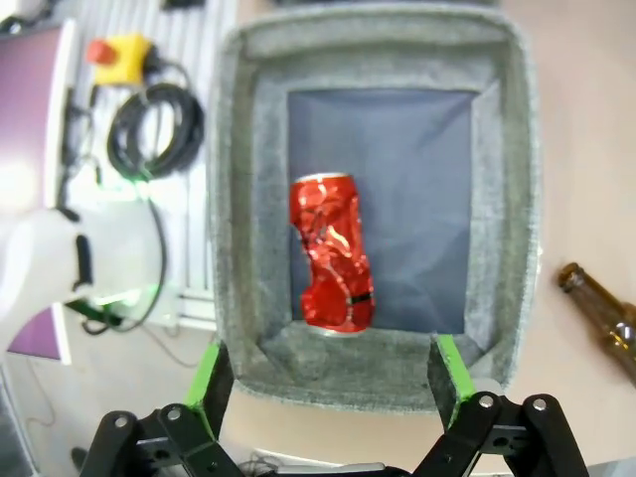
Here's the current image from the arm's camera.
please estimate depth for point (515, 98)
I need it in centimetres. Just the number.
22.0
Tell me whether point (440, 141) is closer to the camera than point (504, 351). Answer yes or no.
no
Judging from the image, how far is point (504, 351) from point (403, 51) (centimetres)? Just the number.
24.8
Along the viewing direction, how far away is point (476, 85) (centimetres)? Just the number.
25.9
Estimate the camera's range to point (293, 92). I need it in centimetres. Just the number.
30.1
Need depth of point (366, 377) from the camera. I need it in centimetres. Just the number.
27.8
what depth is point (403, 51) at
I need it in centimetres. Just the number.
25.6
